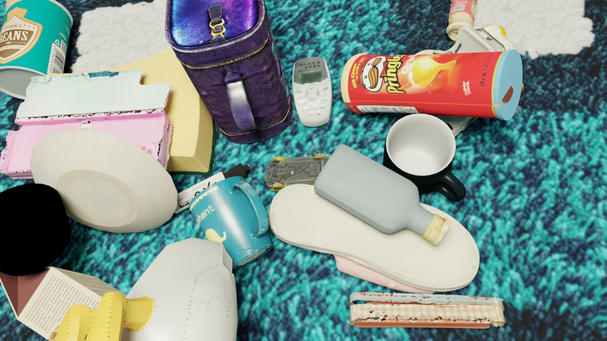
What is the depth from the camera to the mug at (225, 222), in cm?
57.1
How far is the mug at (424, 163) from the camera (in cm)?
57.0
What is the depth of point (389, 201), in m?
0.51
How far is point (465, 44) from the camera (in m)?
0.57
